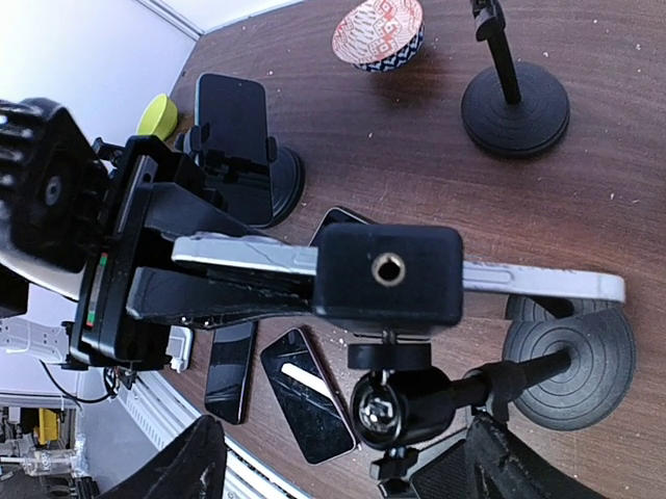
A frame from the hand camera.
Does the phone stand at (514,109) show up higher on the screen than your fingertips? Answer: yes
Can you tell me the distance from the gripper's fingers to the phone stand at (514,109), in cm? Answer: 31.8 cm
